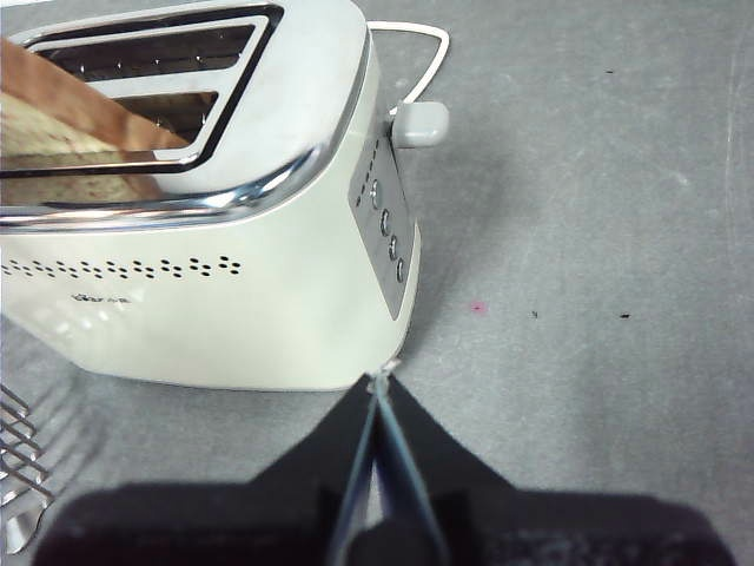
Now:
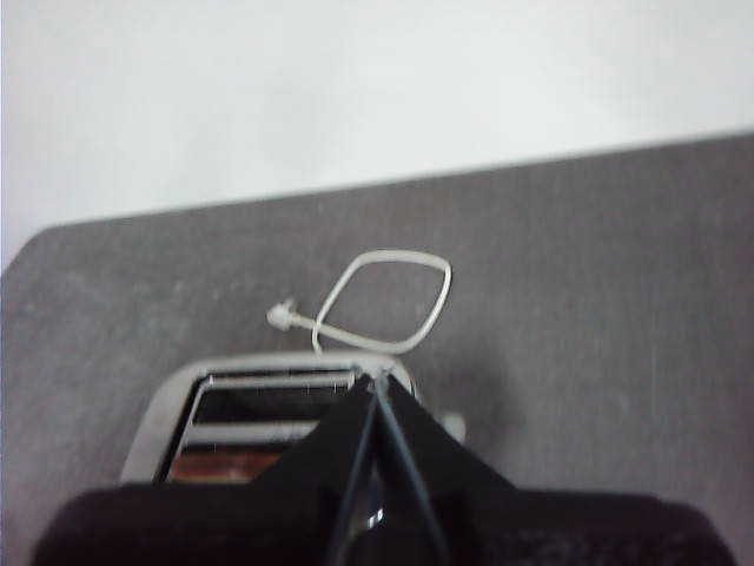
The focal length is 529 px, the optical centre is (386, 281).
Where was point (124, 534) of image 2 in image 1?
on the gripper
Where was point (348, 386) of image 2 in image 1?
[253, 29]
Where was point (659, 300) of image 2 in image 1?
[737, 67]
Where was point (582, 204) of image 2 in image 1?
out of view
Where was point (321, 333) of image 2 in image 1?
hidden
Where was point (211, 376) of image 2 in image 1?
[45, 40]
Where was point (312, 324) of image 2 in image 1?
hidden
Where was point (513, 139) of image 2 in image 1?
out of view
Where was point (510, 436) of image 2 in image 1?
[512, 222]
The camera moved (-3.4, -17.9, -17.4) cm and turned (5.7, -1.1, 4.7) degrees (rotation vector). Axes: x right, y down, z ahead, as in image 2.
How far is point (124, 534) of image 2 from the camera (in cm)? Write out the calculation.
Same point in image 1: it moves with the camera, so can't triangulate
Depth by eye ≈ 5.2 cm
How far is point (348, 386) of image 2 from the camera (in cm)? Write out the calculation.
Same point in image 1: (253, 29)
Lens distortion: small
With the camera's turn undone = (253, 29) rotated by (-5.7, 1.1, -4.7) degrees = (252, 102)
Shift in y = 102 - 386 = -284 px
Pixels from centre = 102 - 281 = -179 px
Depth = (focal length × move down - pixels from centre × move ahead) / shift = (529 × (-17.9) - (-179) × (-17.4)) / (-284) = (-9469.1 - 3114.6) / (-284) = -12583.7 / (-284) = 44.3 cm
